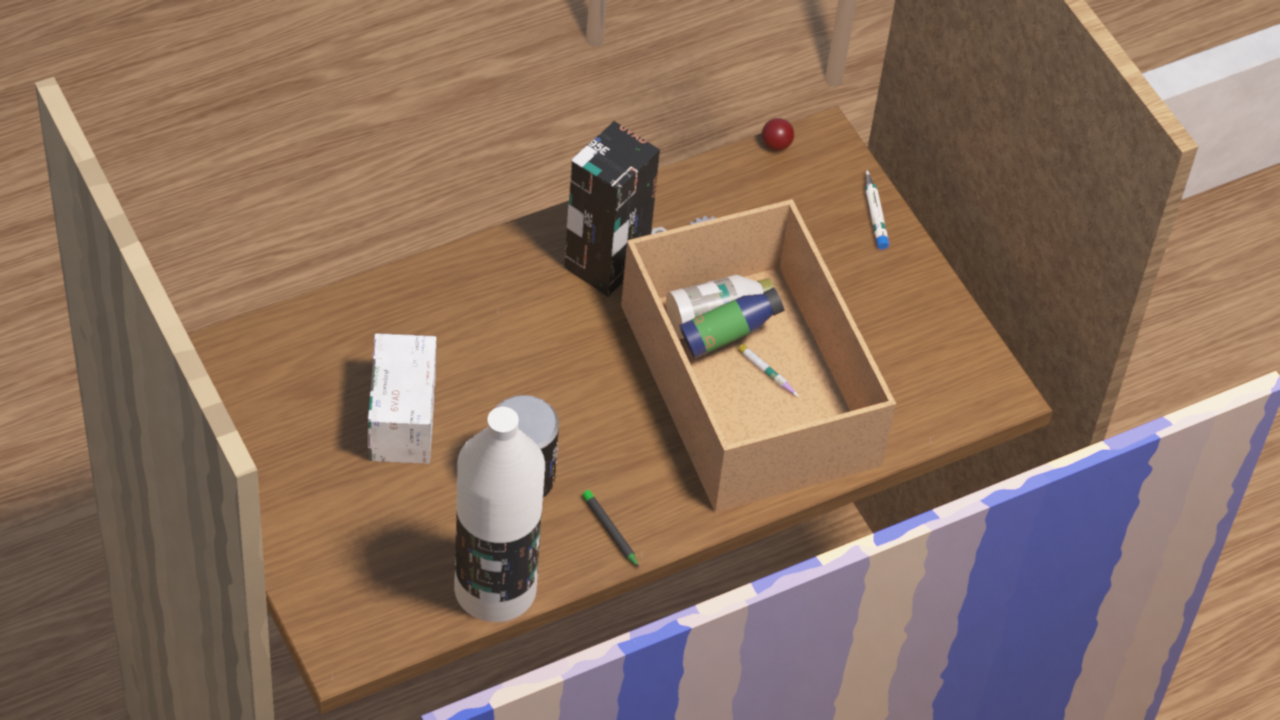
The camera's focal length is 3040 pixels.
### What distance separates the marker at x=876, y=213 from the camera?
Somewhere near 3.59m.

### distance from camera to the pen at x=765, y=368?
Its depth is about 3.45m.

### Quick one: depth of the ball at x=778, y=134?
It's 3.63m away.

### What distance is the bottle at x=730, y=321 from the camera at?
The depth is 3.41m.

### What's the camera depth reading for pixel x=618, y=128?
About 3.40m from the camera.

